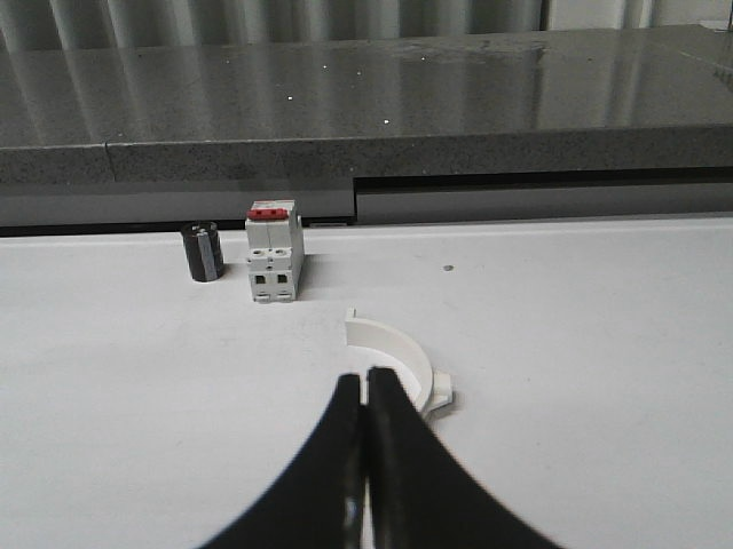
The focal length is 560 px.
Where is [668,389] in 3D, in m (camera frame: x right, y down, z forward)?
(0.191, 0.080, 0.355)

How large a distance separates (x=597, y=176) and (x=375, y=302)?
27.0cm

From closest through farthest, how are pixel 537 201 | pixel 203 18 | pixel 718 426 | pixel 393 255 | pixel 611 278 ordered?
pixel 718 426 → pixel 611 278 → pixel 393 255 → pixel 537 201 → pixel 203 18

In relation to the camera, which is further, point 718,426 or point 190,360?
point 190,360

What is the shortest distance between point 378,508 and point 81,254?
1.749 ft

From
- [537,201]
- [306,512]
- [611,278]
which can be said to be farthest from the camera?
[537,201]

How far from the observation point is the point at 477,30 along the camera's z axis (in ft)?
3.413

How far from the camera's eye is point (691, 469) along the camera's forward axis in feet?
0.994

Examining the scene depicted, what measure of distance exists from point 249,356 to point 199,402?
0.051m

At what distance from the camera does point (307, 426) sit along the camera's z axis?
1.127ft

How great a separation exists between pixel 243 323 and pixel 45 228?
30.0 centimetres

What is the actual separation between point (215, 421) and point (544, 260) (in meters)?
0.309

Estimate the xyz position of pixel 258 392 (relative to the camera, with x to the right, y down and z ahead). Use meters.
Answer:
(-0.069, 0.086, 0.371)

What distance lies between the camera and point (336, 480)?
75 mm

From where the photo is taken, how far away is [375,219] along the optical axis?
1.902 ft

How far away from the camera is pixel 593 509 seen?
11.21 inches

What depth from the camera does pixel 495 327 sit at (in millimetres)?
420

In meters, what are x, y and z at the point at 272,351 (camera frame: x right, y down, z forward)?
(-0.065, 0.065, 0.407)

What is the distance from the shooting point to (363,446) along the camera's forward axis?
0.292ft

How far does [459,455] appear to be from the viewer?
1.042 feet

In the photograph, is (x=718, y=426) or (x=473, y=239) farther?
(x=473, y=239)

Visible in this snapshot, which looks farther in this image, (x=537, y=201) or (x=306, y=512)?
(x=537, y=201)

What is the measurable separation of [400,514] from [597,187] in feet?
1.784
